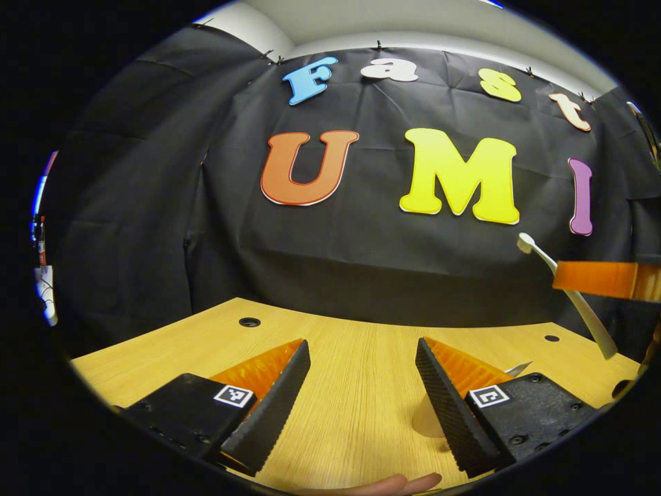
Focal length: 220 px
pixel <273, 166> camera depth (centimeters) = 62.6
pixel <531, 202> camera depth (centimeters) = 42.1
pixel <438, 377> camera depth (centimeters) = 8.3
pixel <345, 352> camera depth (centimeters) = 38.1
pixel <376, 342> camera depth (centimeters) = 43.1
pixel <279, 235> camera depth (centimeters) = 59.9
